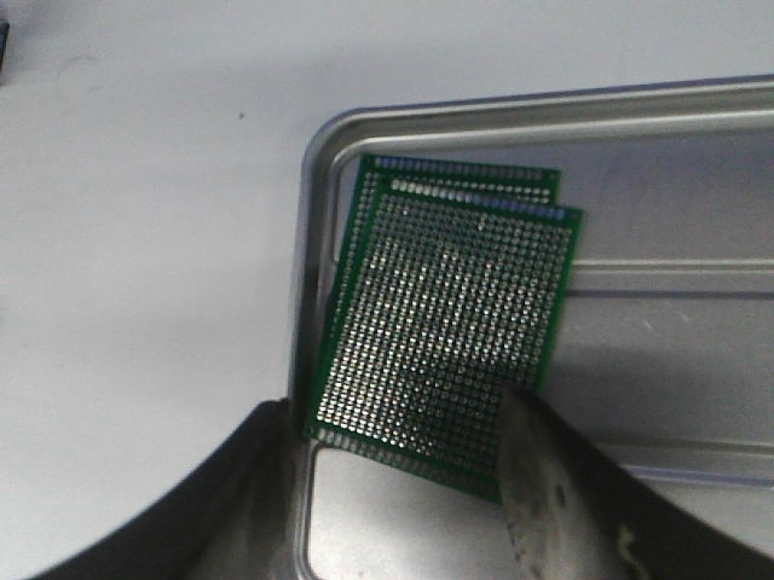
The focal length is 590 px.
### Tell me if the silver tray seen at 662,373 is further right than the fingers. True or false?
true

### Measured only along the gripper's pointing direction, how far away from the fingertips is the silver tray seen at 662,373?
3.7cm

